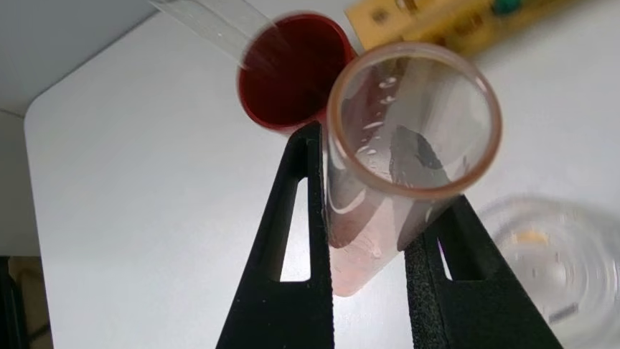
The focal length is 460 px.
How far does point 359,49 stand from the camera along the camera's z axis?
37.7cm

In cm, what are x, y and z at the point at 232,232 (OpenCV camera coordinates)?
(-6.5, 4.9, 39.7)

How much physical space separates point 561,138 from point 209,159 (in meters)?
0.285

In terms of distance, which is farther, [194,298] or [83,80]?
[83,80]

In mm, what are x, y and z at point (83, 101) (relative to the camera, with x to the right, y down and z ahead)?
(-249, -80, 510)

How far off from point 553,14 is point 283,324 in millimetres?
330

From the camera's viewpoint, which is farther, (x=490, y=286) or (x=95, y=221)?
(x=95, y=221)

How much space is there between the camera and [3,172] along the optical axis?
684 mm

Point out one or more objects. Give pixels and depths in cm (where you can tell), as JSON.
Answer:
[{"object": "container", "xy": [566, 273], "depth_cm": 28.7}, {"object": "empty glass tube", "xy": [211, 15]}]

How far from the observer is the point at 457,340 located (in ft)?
0.235

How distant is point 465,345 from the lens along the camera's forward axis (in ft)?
0.232

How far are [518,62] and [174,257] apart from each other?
324 millimetres

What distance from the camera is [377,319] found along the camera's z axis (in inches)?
13.12

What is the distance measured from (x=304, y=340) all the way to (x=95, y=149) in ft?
1.552

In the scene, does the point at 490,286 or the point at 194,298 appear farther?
the point at 194,298

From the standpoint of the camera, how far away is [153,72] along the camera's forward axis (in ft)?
1.552

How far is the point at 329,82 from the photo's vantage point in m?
0.358

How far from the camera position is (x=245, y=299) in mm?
80
